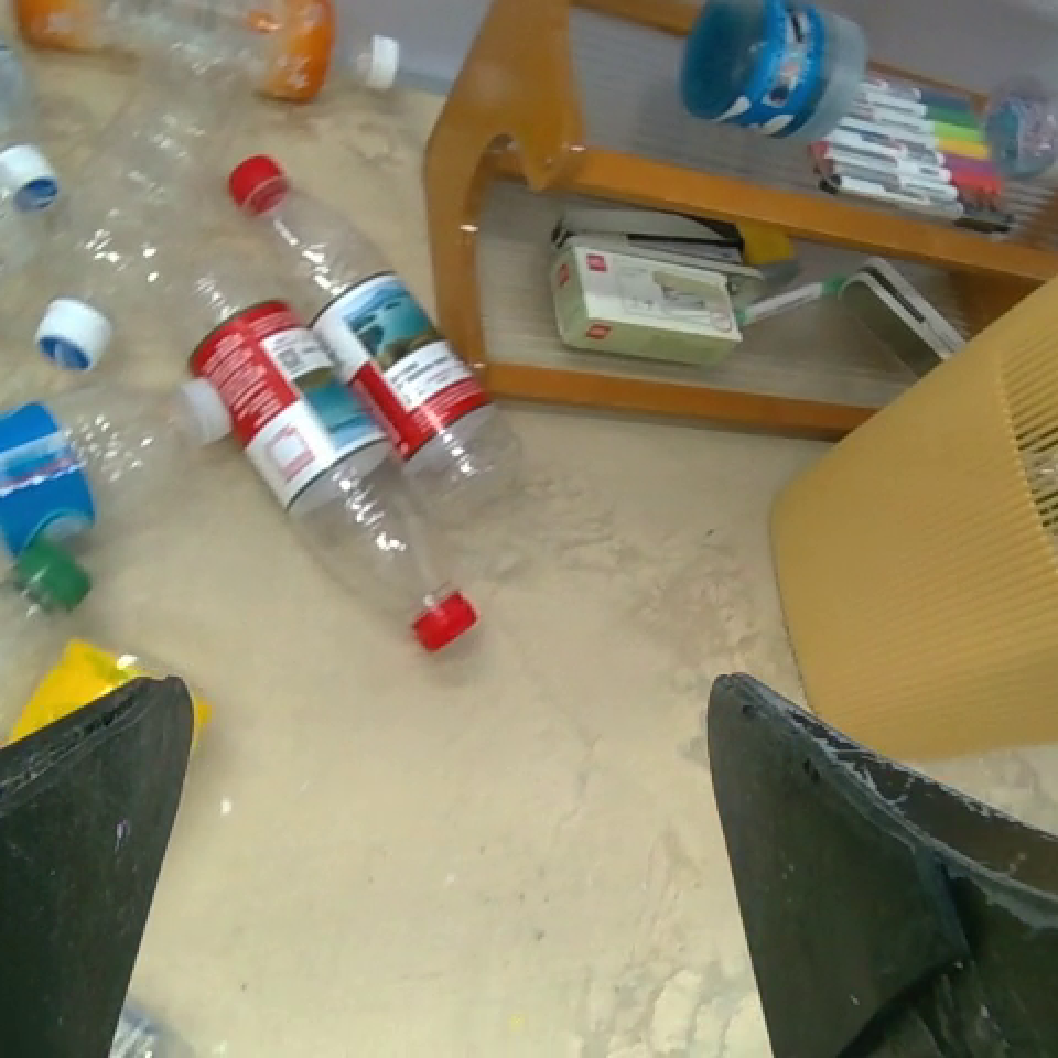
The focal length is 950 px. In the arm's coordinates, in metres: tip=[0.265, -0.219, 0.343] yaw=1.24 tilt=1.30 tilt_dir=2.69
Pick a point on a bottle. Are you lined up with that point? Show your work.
Bottle: pixel (406, 373)
Spot straight below the gripper: (189, 875)
Error right in the image ~ 0.070 m
Error up in the image ~ 0.244 m
Image right, in the arm's axes = (cos(yaw), sin(yaw)) = (cos(1.24), sin(1.24)) = (0.325, 0.946)
Image up, in the arm's axes = (-sin(yaw), cos(yaw)) = (-0.946, 0.325)
Move = error right * image right + error up * image up = 0.070 * (0.325, 0.946) + 0.244 * (-0.946, 0.325) = (-0.208, 0.146) m
New position = tip + move = (0.265, -0.219) + (-0.208, 0.146) = (0.057, -0.073) m
Length of the move = sqrt((-0.208)**2 + 0.146**2) = 0.254 m
Lined up (within 0.02 m)? 0.254 >= 0.02, so no
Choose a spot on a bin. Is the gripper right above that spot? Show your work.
Bin: pixel (1034, 589)
Spot straight below the gripper: (189, 875)
Error right in the image ~ 0.335 m
Error up in the image ~ 0.120 m
Image right, in the arm's axes = (cos(yaw), sin(yaw)) = (cos(1.24), sin(1.24)) = (0.325, 0.946)
Image up, in the arm's axes = (-sin(yaw), cos(yaw)) = (-0.946, 0.325)
Move = error right * image right + error up * image up = 0.335 * (0.325, 0.946) + 0.120 * (-0.946, 0.325) = (-0.005, 0.356) m
New position = tip + move = (0.265, -0.219) + (-0.005, 0.356) = (0.260, 0.137) m
Length of the move = sqrt((-0.005)**2 + 0.356**2) = 0.356 m
Lined up (within 0.02 m)? 0.356 >= 0.02, so no
